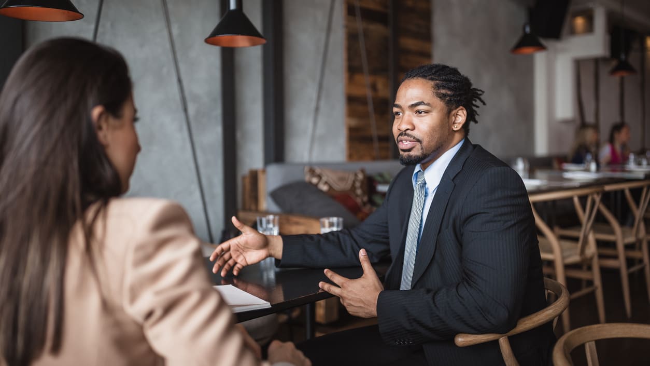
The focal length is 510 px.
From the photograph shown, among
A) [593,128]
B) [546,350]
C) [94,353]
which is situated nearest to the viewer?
[94,353]

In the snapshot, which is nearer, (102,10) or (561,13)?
(102,10)

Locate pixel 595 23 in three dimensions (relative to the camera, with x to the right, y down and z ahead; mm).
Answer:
(4348, -2559, 8203)

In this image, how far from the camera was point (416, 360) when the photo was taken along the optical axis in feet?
4.86

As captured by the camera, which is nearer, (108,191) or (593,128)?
(108,191)

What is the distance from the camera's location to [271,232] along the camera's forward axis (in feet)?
6.20

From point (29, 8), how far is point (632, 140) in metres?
11.8

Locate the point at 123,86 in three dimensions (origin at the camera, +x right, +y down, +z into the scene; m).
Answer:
(-0.32, -0.15, 0.81)

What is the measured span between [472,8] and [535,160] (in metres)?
2.38

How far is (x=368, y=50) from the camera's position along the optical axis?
5.30 m

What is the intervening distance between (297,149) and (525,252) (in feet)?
11.6

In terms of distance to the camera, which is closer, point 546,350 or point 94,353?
point 94,353

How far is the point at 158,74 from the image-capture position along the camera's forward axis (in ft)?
12.2

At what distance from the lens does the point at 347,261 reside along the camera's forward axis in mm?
1729

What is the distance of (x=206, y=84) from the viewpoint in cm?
406

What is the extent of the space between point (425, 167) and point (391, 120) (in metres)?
3.89

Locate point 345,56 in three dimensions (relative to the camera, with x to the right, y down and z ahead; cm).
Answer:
(20, -126, 509)

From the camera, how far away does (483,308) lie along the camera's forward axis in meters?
1.30

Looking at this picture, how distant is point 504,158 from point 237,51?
447 centimetres

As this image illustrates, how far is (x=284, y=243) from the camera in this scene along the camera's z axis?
1.68 m

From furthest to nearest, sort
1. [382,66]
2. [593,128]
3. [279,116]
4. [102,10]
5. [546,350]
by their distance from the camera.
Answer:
[593,128]
[382,66]
[279,116]
[102,10]
[546,350]

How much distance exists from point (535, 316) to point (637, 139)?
11.7m

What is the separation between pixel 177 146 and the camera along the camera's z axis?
12.7 feet
